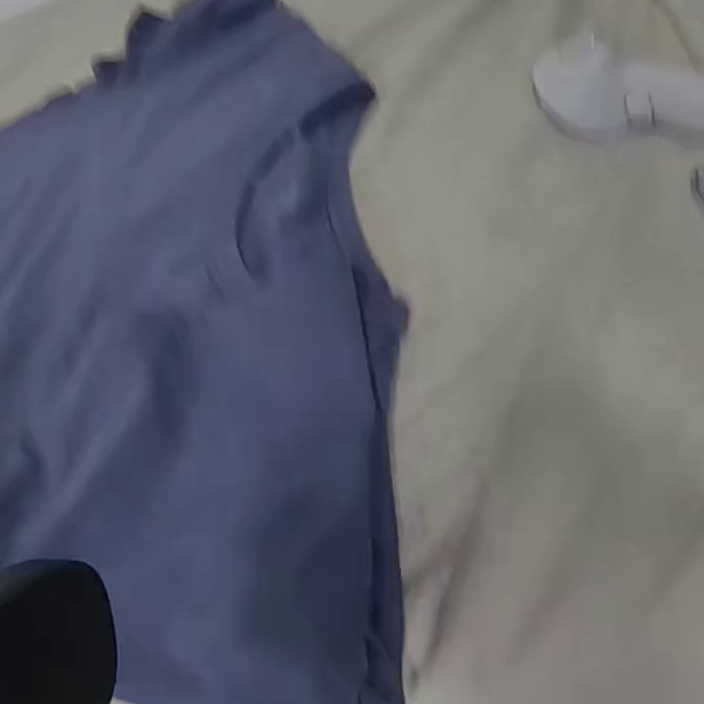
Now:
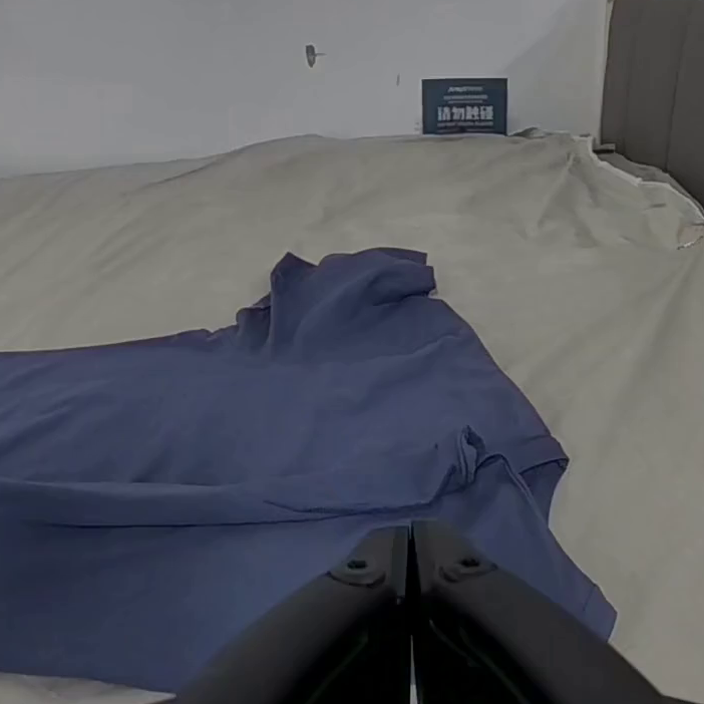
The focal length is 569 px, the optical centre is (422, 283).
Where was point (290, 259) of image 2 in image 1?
[144, 16]
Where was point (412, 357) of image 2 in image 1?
[242, 51]
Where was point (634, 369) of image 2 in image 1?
[463, 20]
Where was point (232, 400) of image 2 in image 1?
[84, 132]
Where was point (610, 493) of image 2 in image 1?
[420, 116]
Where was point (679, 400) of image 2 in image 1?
[508, 36]
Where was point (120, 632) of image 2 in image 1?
out of view
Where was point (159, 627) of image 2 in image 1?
[5, 319]
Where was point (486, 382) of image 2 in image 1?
[307, 52]
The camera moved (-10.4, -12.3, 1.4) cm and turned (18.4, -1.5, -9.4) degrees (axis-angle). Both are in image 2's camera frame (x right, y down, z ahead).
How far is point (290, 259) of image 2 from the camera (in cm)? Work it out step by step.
Same point in image 1: (144, 16)
Lens distortion: too large to triangulate
Estimated depth ≈ 56.5 cm
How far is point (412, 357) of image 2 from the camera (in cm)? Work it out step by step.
Same point in image 1: (242, 51)
Lens distortion: too large to triangulate
Estimated depth ≈ 45.1 cm
